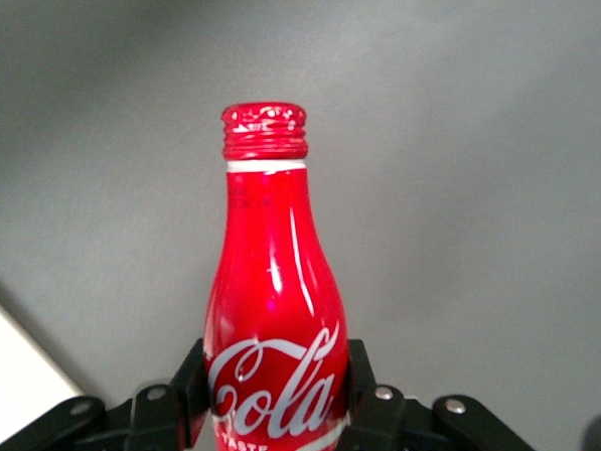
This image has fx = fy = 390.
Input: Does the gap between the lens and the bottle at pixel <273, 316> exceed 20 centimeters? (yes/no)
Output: No.
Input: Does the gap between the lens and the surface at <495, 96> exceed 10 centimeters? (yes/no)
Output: Yes.
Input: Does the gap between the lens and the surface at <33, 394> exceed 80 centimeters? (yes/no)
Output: No.
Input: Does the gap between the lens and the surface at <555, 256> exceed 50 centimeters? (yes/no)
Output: No.
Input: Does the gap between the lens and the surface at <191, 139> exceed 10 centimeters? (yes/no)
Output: Yes.
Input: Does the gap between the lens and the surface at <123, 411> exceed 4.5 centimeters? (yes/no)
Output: Yes.
